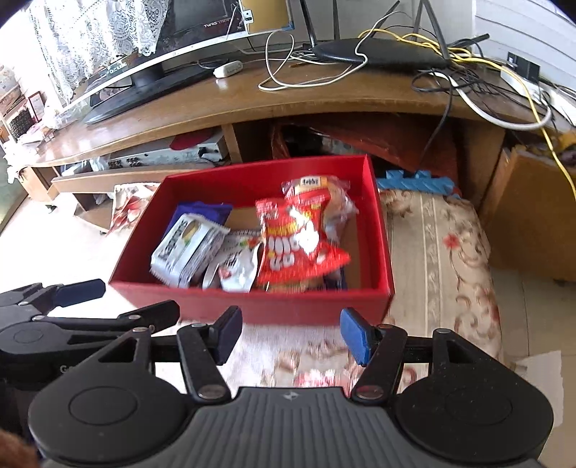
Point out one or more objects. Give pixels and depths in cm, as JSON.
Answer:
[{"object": "red crinkly bag", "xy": [299, 241], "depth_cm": 24.0}]

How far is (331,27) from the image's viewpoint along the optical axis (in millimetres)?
481

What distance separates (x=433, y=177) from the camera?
0.360 metres

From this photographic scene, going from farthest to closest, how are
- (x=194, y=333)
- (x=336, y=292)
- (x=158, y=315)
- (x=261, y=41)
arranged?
(x=261, y=41) → (x=336, y=292) → (x=158, y=315) → (x=194, y=333)

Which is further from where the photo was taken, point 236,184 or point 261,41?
point 261,41

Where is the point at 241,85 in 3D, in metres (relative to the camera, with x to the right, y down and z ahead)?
(-0.080, -0.271, 0.378)

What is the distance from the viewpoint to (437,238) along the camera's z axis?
285 mm

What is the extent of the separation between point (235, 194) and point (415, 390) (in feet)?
1.123

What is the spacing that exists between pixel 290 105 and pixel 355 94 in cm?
8.2

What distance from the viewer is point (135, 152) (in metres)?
0.458

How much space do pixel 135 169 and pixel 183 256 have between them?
291mm

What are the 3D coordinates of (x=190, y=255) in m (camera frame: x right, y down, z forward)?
(-0.101, 0.005, 0.262)

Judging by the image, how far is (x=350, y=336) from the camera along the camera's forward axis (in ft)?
0.370

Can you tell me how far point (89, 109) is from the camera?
0.713 meters

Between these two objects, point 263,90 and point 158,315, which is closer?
point 158,315

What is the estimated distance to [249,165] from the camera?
1.065 feet

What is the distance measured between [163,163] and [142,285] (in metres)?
0.308

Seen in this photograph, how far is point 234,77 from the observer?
0.430m
